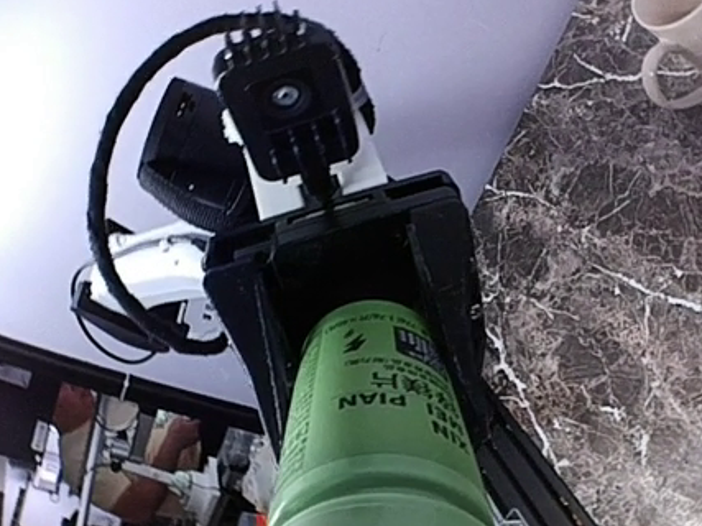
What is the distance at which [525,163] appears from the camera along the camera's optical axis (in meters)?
0.700

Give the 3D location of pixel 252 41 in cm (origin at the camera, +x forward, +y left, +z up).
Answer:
(14.7, 2.8, 6.1)

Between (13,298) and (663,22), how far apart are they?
0.839 m

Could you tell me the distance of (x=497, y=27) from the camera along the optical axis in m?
0.730

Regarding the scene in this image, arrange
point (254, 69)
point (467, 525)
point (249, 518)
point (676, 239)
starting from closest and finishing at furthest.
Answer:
point (467, 525)
point (254, 69)
point (676, 239)
point (249, 518)

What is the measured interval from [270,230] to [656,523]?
38.1cm

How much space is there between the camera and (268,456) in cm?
100.7

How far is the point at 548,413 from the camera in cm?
52.4

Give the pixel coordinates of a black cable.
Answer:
[110,125]

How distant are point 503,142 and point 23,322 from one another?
29.49 inches

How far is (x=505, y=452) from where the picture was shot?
0.556 metres

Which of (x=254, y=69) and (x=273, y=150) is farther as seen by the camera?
(x=273, y=150)

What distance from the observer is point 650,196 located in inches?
19.39

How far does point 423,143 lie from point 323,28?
0.636 metres

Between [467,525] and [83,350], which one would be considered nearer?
[467,525]

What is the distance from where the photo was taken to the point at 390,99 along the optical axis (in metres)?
0.736

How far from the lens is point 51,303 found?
0.724m

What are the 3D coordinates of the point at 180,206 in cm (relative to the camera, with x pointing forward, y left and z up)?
(27.8, 8.7, 2.9)
